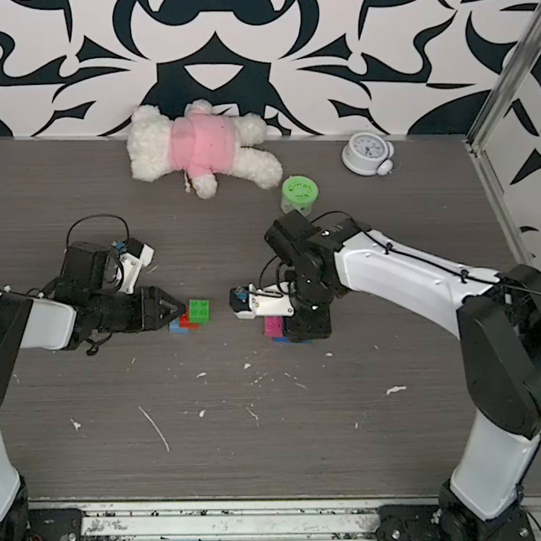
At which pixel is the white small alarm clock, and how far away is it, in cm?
(368, 153), 116.0 cm
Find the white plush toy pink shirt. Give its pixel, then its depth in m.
(200, 146), 1.098 m
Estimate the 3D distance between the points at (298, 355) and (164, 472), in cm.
28.0
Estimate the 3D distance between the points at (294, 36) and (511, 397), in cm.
77.5
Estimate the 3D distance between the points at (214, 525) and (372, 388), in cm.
31.6
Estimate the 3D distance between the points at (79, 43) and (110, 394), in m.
0.652
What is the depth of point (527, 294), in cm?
50.6
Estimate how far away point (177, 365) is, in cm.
91.5
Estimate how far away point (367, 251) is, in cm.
63.8
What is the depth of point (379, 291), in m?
0.629
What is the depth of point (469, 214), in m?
1.149
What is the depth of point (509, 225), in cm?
115.3
